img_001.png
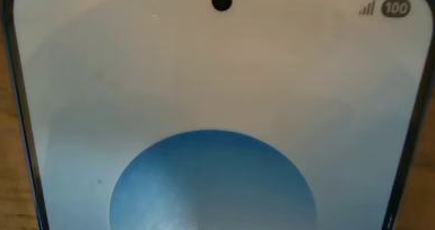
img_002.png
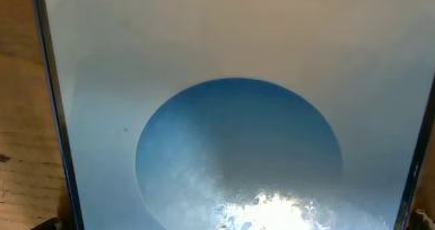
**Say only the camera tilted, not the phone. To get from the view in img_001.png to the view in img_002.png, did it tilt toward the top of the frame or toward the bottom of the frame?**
toward the bottom of the frame

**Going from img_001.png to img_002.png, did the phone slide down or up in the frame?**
up

